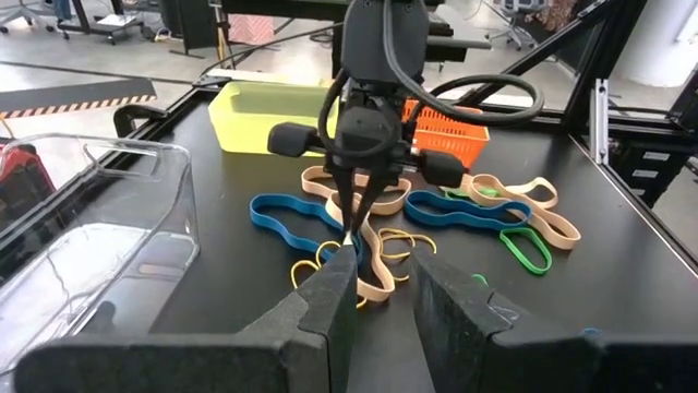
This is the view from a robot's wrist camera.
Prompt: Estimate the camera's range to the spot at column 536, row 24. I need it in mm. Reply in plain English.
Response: The z-distance from the camera to the spot at column 536, row 24 is 4346 millimeters.

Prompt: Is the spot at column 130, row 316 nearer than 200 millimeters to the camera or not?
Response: No.

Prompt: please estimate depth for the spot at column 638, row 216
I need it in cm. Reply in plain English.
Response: The distance between the lens and the spot at column 638, row 216 is 47.4 centimeters.

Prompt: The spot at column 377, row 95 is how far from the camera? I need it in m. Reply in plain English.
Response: From the lens, the spot at column 377, row 95 is about 0.301 meters away.

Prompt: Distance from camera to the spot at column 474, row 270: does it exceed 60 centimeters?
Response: No.

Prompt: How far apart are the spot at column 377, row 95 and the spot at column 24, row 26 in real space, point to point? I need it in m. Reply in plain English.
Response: The actual distance between the spot at column 377, row 95 and the spot at column 24, row 26 is close to 5.703 meters.

